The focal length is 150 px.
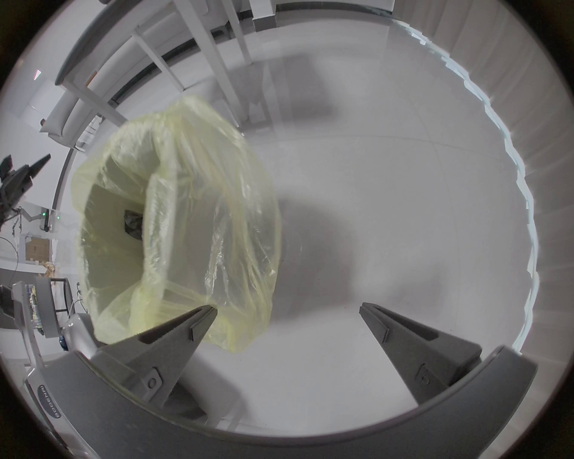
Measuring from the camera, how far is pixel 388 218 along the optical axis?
284 millimetres

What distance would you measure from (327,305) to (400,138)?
43.3 cm

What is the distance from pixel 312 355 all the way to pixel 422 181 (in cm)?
45.9

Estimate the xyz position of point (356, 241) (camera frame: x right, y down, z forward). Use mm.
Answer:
(137, 23, 289)

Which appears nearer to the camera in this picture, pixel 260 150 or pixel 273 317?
pixel 273 317

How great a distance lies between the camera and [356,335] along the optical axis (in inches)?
10.27

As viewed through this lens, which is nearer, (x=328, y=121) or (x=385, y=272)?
(x=385, y=272)

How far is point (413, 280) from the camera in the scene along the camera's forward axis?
259mm

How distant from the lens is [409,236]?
0.894 ft

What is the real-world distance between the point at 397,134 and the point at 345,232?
0.988 feet

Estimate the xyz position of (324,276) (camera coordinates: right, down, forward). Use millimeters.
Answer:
(74, 91, 289)

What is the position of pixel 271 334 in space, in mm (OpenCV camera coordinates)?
(-32, 218, 285)

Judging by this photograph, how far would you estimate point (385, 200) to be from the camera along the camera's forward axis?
0.29m

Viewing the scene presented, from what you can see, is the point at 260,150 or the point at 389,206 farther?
the point at 260,150

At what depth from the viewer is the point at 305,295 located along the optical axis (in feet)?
0.95

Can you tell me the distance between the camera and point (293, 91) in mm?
365

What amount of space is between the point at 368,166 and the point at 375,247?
0.17 meters

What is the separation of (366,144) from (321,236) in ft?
0.80

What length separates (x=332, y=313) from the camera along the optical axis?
10.85 inches

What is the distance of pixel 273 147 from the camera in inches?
13.48

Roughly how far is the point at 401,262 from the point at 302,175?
0.28m
